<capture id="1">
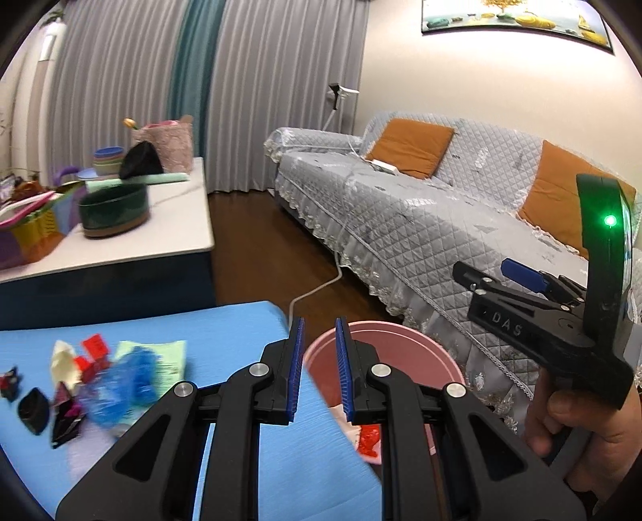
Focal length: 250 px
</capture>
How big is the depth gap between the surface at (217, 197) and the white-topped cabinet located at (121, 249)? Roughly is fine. 160 centimetres
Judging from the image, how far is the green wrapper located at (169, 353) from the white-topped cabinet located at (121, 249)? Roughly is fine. 16 centimetres
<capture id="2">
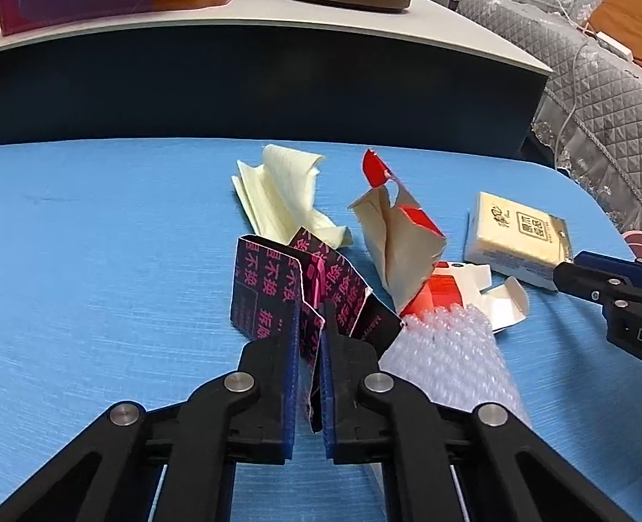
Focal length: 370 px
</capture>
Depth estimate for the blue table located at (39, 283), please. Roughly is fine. 16 centimetres
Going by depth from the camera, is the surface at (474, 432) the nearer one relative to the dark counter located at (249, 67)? yes
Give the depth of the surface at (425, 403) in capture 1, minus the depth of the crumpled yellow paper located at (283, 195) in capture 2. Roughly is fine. -13 centimetres
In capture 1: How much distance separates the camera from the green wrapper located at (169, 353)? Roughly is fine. 22 centimetres
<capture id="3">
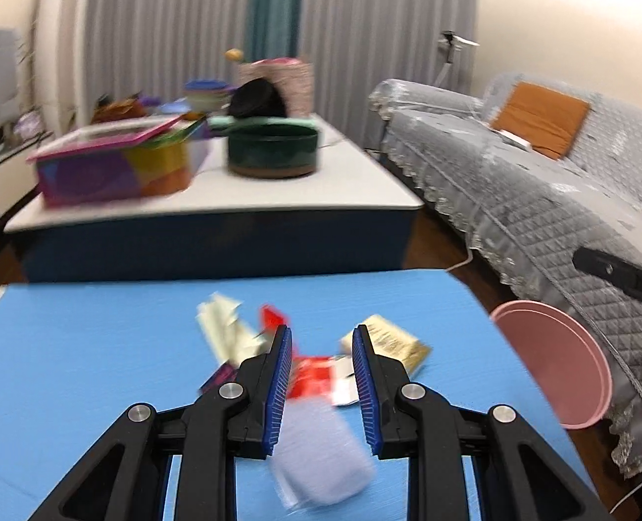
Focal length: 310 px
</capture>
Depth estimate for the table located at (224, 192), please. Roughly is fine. 35 centimetres
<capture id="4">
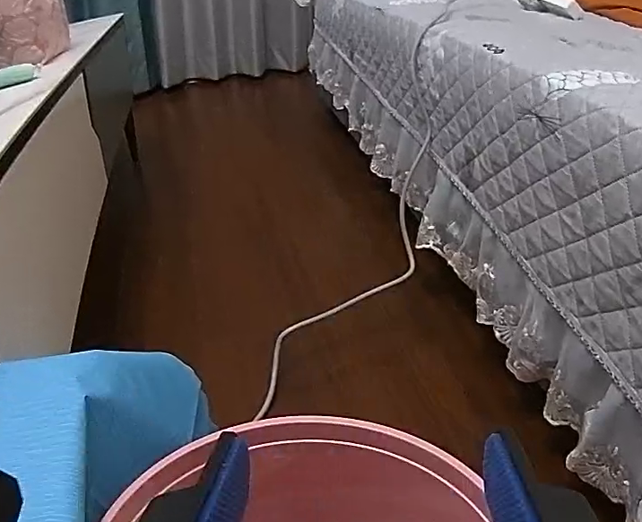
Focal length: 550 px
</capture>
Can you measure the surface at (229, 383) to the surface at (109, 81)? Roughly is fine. 64 centimetres
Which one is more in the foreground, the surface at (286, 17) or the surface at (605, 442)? the surface at (605, 442)
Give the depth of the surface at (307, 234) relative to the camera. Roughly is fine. 107 centimetres
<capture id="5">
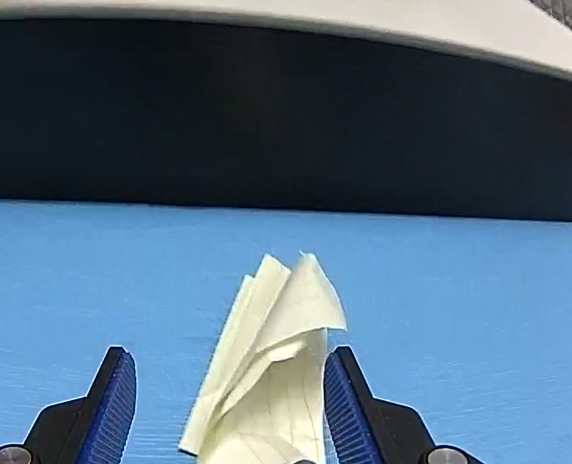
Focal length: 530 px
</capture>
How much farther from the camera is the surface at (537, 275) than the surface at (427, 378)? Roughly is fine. 6 centimetres
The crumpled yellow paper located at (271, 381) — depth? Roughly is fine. 15 centimetres
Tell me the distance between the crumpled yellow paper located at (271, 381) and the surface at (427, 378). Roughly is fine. 8 centimetres
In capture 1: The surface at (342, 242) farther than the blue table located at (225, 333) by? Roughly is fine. 66 centimetres
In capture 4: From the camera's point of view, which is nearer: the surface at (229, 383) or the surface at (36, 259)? the surface at (36, 259)
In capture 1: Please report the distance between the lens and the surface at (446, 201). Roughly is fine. 74 centimetres
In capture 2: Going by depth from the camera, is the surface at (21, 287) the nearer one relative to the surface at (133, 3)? yes
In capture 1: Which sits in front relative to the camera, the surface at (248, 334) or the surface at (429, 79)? the surface at (248, 334)
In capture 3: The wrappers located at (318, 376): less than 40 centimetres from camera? yes
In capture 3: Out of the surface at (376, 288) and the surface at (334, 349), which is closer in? the surface at (334, 349)
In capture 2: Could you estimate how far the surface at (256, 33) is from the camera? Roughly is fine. 22 centimetres
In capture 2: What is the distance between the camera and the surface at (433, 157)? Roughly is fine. 29 centimetres
